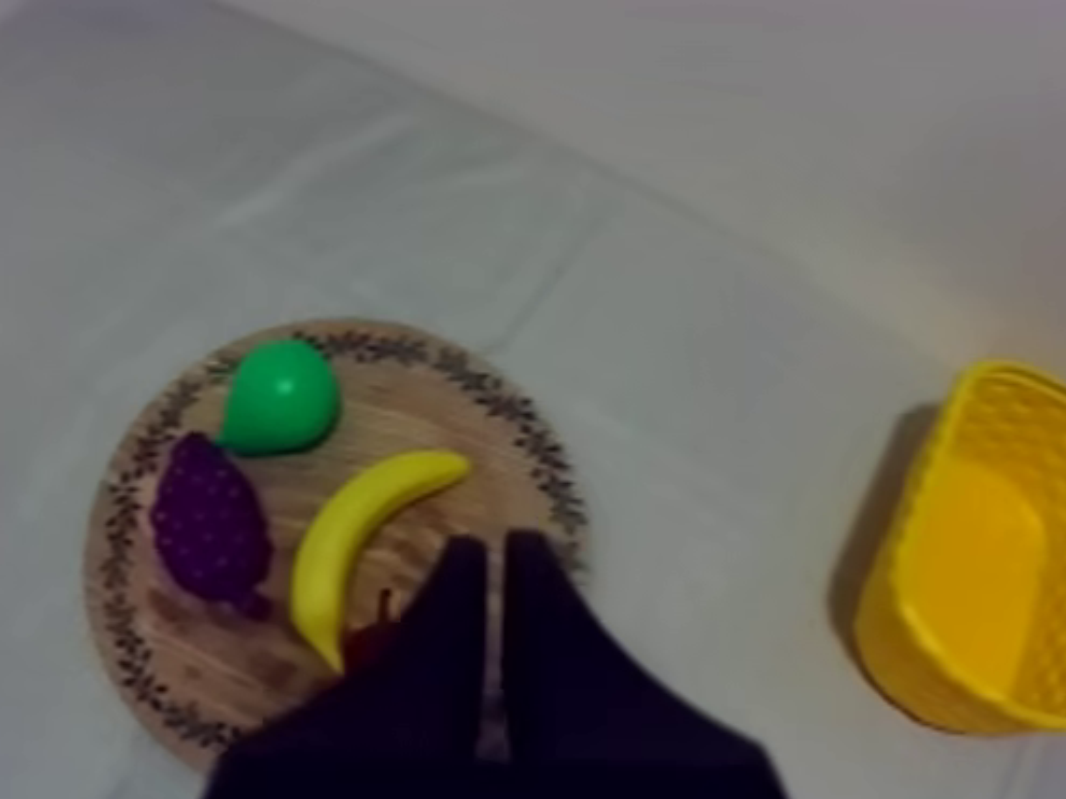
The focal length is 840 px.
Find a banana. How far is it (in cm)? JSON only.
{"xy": [354, 539], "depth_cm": 45.7}
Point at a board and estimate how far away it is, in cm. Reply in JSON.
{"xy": [436, 405], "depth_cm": 52.5}
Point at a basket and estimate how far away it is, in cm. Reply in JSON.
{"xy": [1013, 550], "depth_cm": 51.2}
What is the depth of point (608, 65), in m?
0.568
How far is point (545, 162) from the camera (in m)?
0.639
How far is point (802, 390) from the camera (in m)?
0.561
